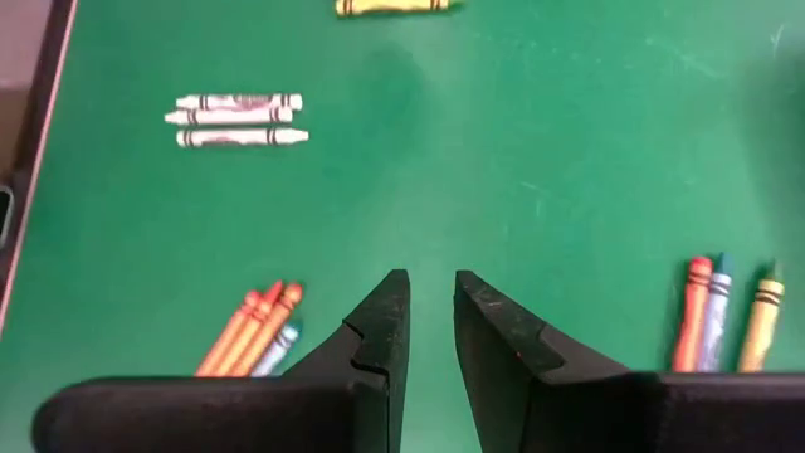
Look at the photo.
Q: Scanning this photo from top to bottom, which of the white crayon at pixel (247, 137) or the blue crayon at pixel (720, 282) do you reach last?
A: the blue crayon
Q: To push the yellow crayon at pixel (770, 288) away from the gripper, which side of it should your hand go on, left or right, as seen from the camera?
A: left
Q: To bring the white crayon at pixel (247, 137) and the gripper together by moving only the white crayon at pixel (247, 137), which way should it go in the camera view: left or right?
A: right
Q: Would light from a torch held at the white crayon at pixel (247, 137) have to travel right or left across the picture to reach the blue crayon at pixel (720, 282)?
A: right
